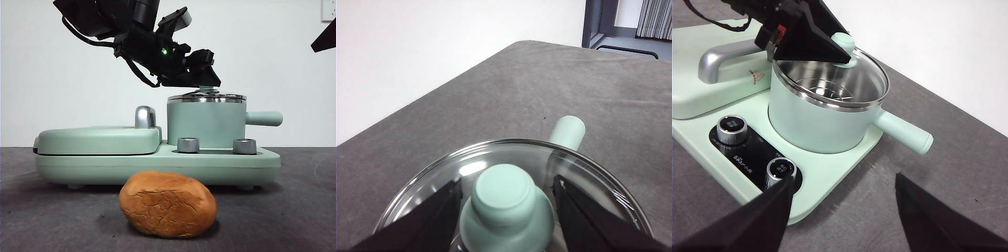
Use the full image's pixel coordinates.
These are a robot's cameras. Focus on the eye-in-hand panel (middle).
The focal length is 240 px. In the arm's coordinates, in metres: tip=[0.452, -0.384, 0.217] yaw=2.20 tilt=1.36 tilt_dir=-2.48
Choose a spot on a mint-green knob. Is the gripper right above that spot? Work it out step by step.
Mint-green knob: at (506, 201)
Going straight down, the gripper lands at: (509, 183)
Error right in the image ≈ -0.001 m
Error up in the image ≈ -0.015 m
Image right, in the arm's axes = (cos(yaw), sin(yaw)) = (cos(2.20), sin(2.20)) = (-0.589, 0.808)
Image up, in the arm's axes = (-sin(yaw), cos(yaw)) = (-0.808, -0.589)
Move = error right × image right + error up × image up = -0.001 × (-0.589, 0.808) + (-0.015) × (-0.808, -0.589) = (0.013, 0.008) m
Target = tip + move = (0.452, -0.384) + (0.013, 0.008) = (0.465, -0.376) m
Length of the move = √(0.013² + 0.008²) = 0.015 m
Lined up (within 0.02 m)? 0.015 < 0.02, so yes
